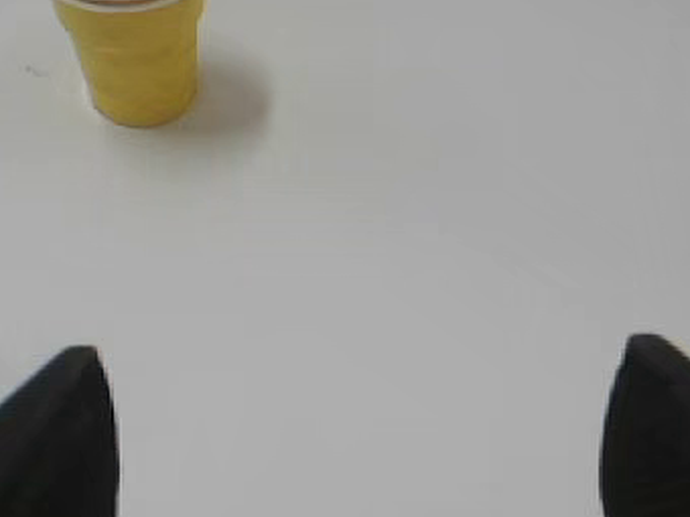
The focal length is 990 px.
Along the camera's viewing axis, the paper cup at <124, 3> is 37.2 centimeters out.
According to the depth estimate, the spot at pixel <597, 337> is 38.3 centimeters from the camera.
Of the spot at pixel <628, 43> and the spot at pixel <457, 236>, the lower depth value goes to the spot at pixel <457, 236>.
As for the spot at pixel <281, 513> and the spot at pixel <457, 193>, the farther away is the spot at pixel <457, 193>.
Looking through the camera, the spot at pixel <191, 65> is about 42.7 centimeters away.
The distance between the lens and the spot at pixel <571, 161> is 43.6 centimeters.
